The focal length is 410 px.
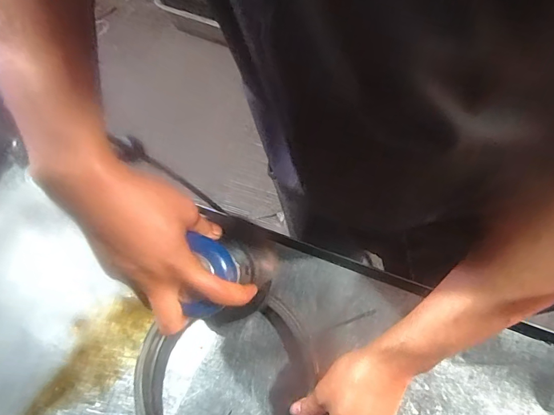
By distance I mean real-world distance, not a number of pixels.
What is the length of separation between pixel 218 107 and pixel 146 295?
1.326m

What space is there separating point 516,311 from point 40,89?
0.368 m

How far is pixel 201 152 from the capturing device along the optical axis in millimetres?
1529

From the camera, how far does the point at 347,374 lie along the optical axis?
334 mm

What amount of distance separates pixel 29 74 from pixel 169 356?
0.295 m

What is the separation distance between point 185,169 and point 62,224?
3.110ft

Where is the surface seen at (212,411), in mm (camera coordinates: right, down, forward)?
(-67, 218, 421)

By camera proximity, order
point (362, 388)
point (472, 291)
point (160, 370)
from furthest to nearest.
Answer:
point (160, 370), point (362, 388), point (472, 291)

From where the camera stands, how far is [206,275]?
0.349 m

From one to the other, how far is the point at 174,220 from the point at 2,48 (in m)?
0.157

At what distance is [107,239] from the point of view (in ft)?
1.066

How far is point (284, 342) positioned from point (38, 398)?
280mm

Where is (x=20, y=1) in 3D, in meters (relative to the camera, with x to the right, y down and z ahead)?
(-0.166, -0.131, 0.316)

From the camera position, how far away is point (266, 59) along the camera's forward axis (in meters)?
0.253

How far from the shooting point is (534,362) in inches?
15.28

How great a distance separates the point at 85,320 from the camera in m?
0.505

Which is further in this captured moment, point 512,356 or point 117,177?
point 512,356

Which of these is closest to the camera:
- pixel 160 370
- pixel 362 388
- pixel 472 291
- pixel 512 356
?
pixel 472 291

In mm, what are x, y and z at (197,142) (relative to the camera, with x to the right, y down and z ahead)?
(-265, -212, 1534)

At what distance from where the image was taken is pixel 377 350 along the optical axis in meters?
0.329

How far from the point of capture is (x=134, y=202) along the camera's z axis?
325 mm

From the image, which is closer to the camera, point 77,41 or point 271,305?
point 77,41
